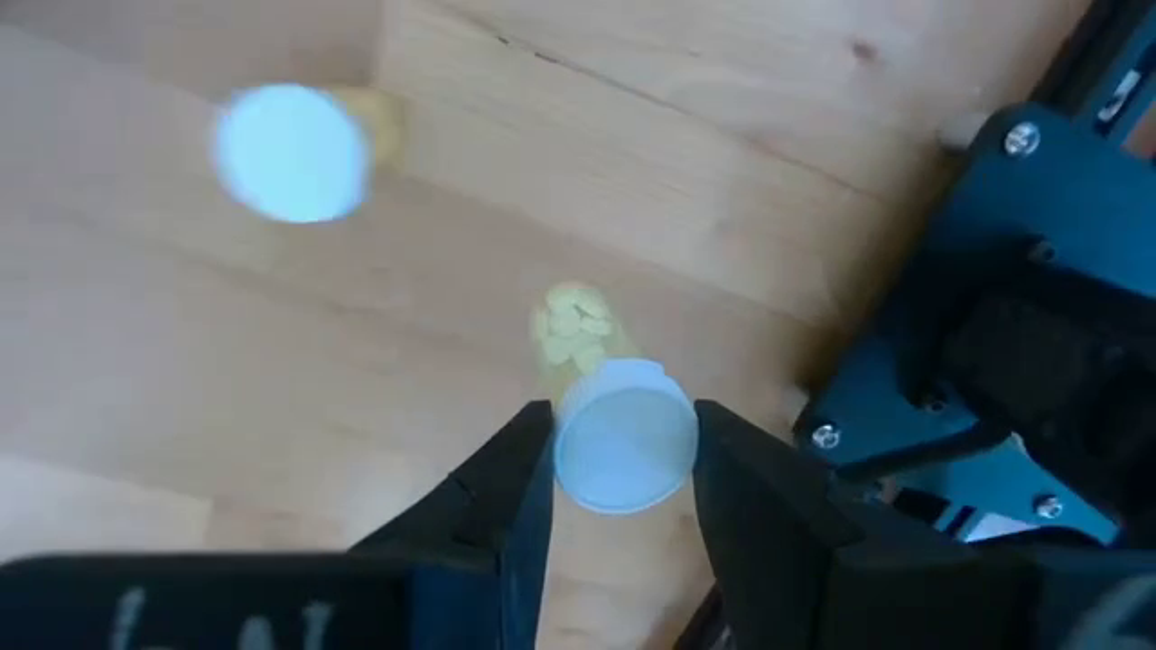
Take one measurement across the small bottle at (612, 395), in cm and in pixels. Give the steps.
True size ≈ 2.1 cm
Edge pixels: (555, 405), (678, 385)
Apparent size = sqrt((678 - 555)^2 + (405 - 385)^2) = 125 px
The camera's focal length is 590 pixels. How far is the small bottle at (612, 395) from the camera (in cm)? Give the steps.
Distance = focal length * true size / apparent size = 590 * 2.1 / 125 = 9.9 cm
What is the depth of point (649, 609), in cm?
26.5
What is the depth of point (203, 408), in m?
0.20
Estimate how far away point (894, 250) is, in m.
0.20
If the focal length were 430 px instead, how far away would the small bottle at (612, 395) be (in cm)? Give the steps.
Distance = focal length * true size / apparent size = 430 * 2.1 / 125 = 7.2 cm
